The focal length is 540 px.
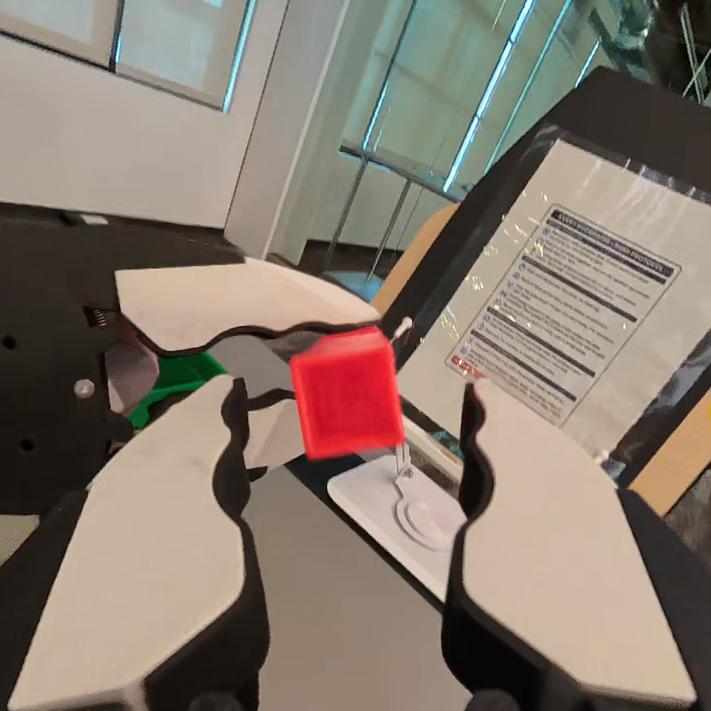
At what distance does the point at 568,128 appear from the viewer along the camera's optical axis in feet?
1.868

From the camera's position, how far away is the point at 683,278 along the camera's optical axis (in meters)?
0.455

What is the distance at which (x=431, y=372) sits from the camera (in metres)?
0.539

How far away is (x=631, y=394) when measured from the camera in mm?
458

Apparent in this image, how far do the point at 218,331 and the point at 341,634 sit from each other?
1.213ft

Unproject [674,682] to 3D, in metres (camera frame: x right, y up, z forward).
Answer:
(0.037, -0.038, 0.058)

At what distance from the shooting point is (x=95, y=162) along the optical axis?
2.997 metres

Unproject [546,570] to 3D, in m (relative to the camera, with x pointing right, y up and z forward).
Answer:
(0.027, -0.031, 0.073)

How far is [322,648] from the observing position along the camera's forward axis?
0.429 m

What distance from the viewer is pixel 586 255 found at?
1.625ft

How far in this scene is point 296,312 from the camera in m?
0.189

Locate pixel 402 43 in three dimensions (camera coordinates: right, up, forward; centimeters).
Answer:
(35.8, 229.1, 432.3)

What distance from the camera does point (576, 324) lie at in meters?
0.489
